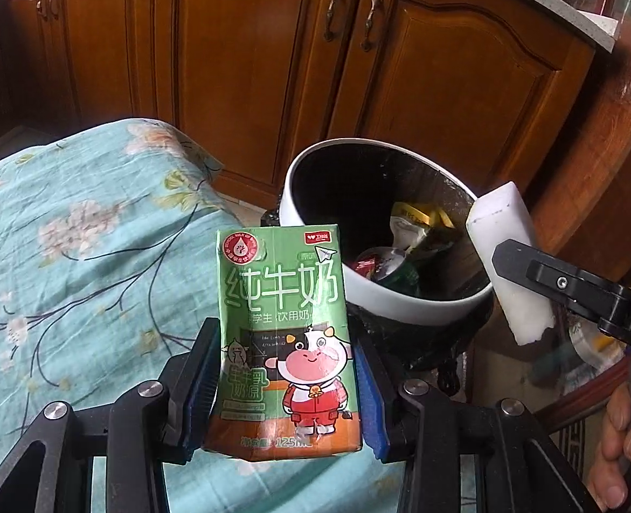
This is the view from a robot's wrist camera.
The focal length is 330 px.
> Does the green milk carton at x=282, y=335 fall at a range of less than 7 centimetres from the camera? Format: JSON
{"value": false}
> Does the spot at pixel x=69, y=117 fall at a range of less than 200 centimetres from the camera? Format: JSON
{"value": true}
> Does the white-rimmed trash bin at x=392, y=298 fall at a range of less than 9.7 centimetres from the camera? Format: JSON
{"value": false}
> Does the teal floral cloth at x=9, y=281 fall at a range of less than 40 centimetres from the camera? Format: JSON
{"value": true}
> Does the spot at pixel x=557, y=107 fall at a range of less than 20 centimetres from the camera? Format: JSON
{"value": false}
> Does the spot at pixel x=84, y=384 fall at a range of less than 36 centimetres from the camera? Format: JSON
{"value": true}
